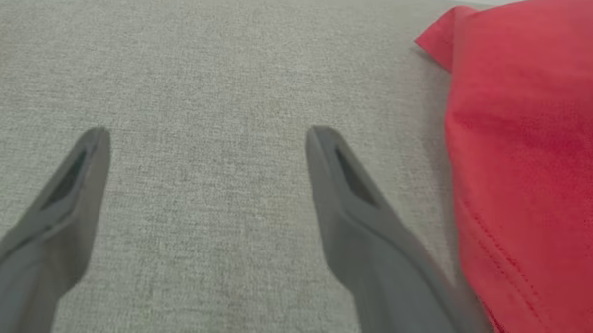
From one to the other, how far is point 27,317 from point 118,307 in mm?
109

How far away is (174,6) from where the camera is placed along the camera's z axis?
33.6cm

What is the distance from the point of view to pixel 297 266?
0.639 feet

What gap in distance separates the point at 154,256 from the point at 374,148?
0.404 feet

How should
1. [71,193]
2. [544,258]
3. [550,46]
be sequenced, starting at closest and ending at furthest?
[71,193] < [544,258] < [550,46]

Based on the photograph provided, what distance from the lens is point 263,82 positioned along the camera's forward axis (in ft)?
0.90

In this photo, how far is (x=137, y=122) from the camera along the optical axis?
230 mm

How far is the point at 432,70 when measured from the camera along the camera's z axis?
0.32 metres

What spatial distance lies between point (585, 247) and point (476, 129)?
6.6cm

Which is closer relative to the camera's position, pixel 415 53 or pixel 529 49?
pixel 529 49

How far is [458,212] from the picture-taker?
222 mm

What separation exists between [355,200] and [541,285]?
0.485 feet

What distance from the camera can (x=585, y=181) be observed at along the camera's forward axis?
0.25 meters

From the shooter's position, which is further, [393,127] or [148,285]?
[393,127]

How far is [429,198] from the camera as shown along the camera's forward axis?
23.5 centimetres

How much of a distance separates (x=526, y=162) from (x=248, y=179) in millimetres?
130

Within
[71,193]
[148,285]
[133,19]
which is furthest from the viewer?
[133,19]

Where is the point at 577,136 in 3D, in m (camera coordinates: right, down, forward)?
(0.127, -0.014, 0.244)

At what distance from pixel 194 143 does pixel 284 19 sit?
156 millimetres

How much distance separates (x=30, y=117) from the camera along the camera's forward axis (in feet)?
0.71

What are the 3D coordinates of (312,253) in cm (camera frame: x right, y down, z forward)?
(0.6, 3.5, 20.0)

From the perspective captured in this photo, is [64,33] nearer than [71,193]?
No

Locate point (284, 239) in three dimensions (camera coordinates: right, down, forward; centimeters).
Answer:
(-0.6, 3.0, 20.2)
